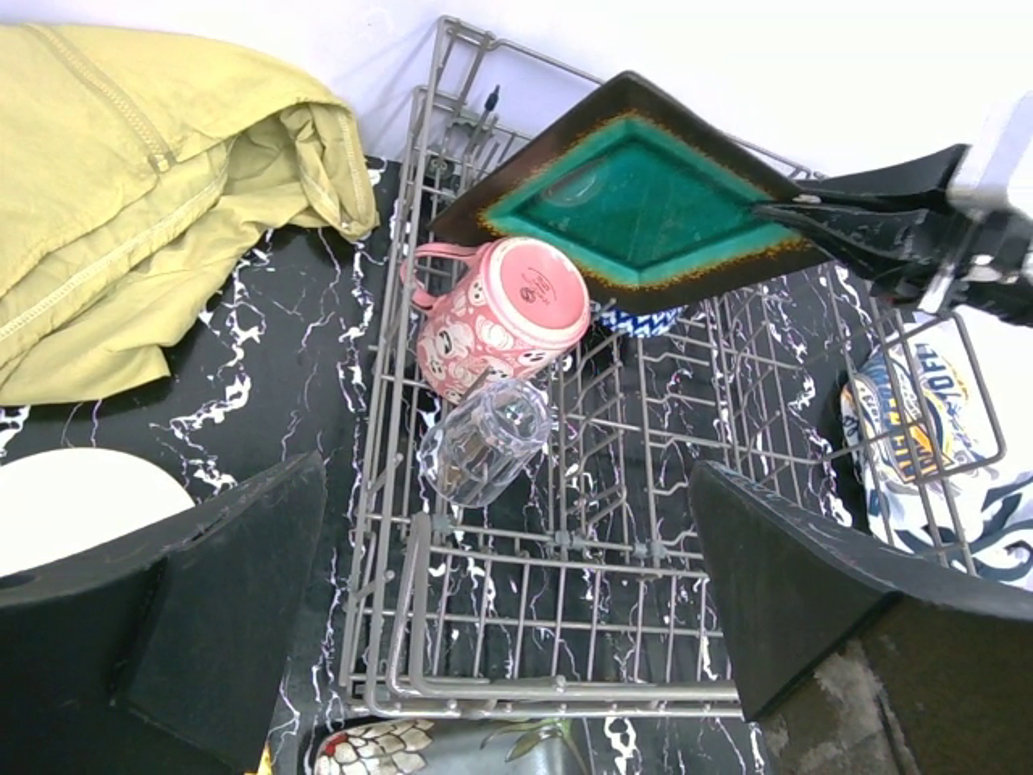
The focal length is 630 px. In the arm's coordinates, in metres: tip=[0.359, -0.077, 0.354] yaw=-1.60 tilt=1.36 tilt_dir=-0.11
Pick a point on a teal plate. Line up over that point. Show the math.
Teal plate: at (639, 189)
Spot straight below the gripper: (322, 633)
Offset right in the image ≈ 0.117 m
Offset up in the image ≈ 0.231 m
Image right, in the arm's axes = (cos(yaw), sin(yaw)) = (cos(-1.60), sin(-1.60)) = (-0.029, -1.000)
Image up, in the arm's axes = (-sin(yaw), cos(yaw)) = (1.000, -0.029)
Move = offset right * image right + offset up * image up = 0.117 * (-0.029, -1.000) + 0.231 * (1.000, -0.029) = (0.228, -0.124) m
New position = tip + move = (0.359, -0.077) + (0.228, -0.124) = (0.587, -0.201) m
Distance to move = sqrt(0.228^2 + (-0.124)^2) = 0.260 m
Already lined up (within 0.02 m)? 0.260 >= 0.02, so no
